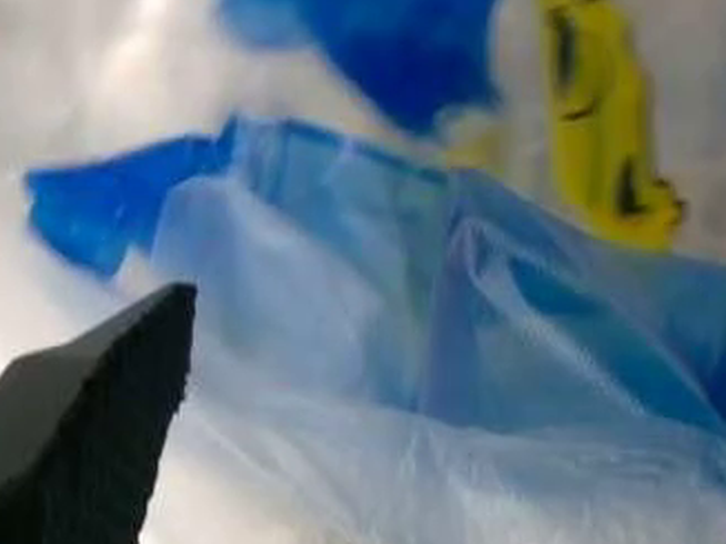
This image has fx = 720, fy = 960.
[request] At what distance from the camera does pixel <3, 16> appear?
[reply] 27.2cm.
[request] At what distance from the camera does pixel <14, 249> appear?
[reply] 25.9cm.
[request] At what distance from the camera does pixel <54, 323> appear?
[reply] 26.6cm.
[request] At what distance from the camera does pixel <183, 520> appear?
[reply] 27.6cm.
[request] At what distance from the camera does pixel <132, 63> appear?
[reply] 28.7cm.
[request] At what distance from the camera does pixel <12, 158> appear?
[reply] 26.4cm.
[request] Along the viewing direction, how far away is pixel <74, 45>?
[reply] 28.1cm.
